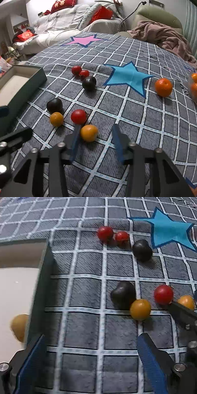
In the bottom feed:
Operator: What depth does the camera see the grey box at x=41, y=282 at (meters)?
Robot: Close to 0.151 meters.
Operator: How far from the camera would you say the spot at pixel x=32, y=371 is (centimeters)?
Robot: Approximately 8.4 centimeters.
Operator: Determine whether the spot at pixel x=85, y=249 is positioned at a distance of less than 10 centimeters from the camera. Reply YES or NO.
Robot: NO
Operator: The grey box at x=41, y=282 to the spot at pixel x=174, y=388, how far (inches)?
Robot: Approximately 5.6 inches.
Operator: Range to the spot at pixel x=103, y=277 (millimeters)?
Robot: Approximately 185 millimeters.
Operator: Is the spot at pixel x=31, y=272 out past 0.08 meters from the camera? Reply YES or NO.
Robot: YES
